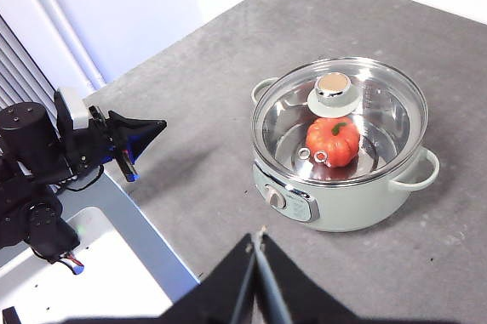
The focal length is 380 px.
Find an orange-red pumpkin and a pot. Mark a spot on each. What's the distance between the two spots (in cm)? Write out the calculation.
Orange-red pumpkin: pixel (334, 140), depth: about 55.1 cm
Pot: pixel (352, 195), depth: about 47.8 cm
Difference across the image: about 7.4 cm
Depth difference = 55.1 - 47.8 = 7.3 cm
Straight-line distance = sqrt(difference across the image^2 + depth difference^2) = sqrt(7.4^2 + 7.3^2) = 10.4 cm
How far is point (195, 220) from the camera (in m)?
0.631
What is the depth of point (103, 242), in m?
0.633
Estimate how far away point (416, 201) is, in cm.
58.5
